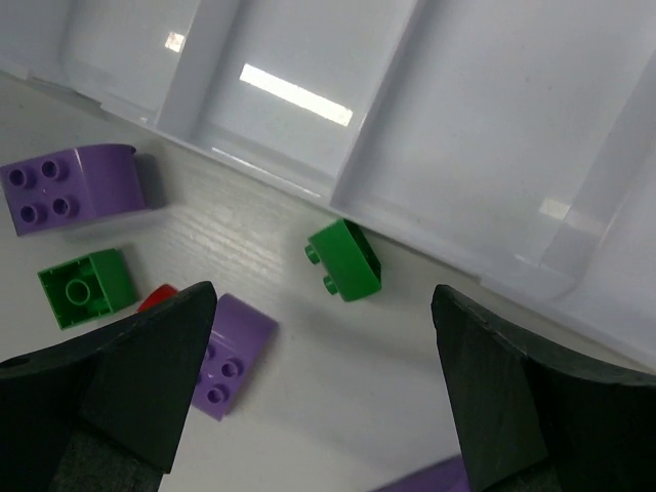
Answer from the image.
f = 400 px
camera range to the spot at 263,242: 20.6 cm
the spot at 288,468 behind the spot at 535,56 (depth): 4.5 cm
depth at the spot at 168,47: 19.3 cm
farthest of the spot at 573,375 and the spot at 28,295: the spot at 28,295
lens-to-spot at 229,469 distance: 22.7 cm
